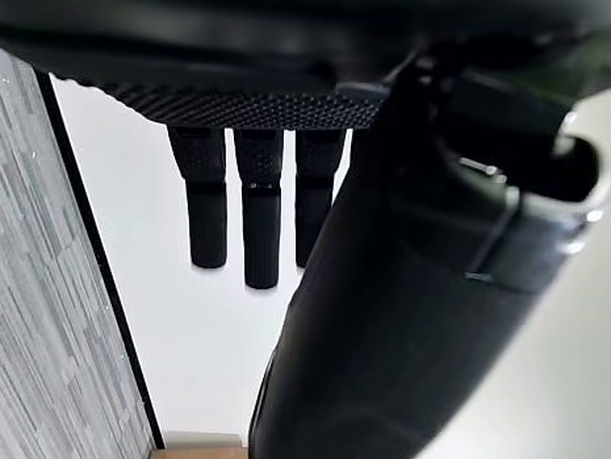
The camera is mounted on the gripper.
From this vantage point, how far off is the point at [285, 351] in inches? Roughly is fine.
3 inches
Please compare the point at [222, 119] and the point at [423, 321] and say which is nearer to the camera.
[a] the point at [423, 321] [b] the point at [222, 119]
a
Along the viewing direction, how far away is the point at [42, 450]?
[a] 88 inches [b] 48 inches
b
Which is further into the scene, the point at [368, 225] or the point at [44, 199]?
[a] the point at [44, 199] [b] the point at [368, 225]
a
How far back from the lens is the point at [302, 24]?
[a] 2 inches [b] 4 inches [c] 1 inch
a
